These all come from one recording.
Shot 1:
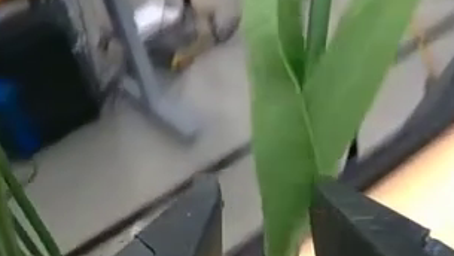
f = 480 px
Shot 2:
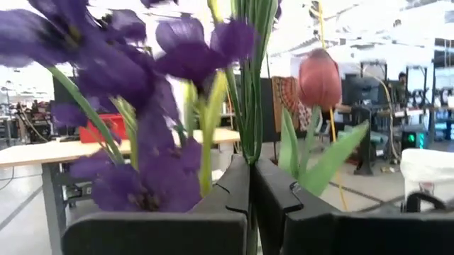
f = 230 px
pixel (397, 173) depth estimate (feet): 10.7
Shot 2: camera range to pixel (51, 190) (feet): 5.5
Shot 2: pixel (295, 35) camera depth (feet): 13.8
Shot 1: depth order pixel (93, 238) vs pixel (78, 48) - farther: pixel (78, 48)
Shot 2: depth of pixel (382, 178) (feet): 10.2
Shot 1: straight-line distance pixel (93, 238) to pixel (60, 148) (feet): 2.4
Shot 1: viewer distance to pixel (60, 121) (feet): 7.4
